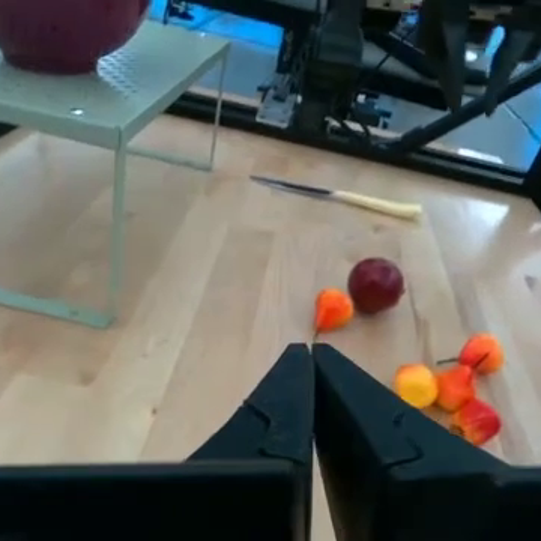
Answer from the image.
Looking at the dark red round fruit seen at (374,280), how wide is it? Report lengths in centimetres. Leave out the unit.
4.7
How do the dark red round fruit seen at (374,280) and the magenta plastic colander bowl compare, which is closer to the camera?
magenta plastic colander bowl
